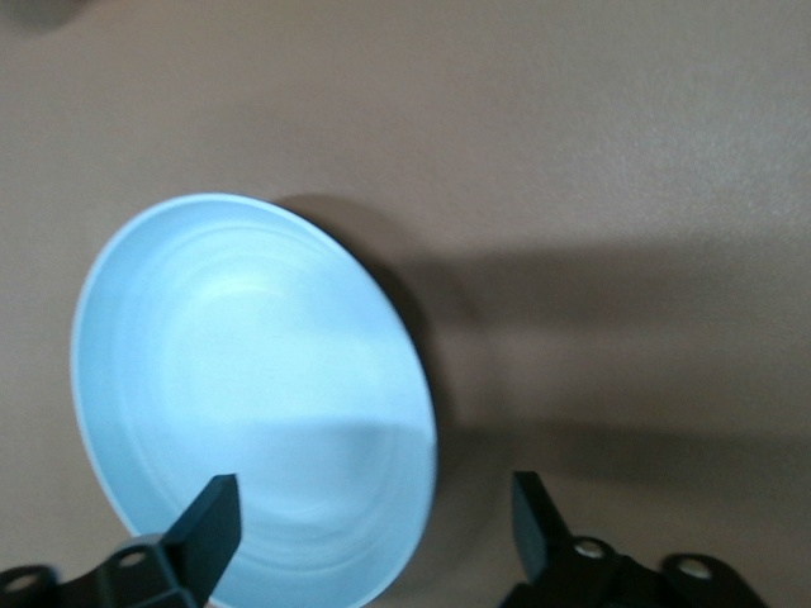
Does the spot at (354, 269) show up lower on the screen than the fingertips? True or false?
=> False
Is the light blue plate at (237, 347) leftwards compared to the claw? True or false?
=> True
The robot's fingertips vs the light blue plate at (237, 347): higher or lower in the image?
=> Lower
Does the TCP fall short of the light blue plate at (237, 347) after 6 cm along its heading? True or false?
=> True
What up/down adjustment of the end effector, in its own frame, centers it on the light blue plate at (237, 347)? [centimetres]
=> up 3.0
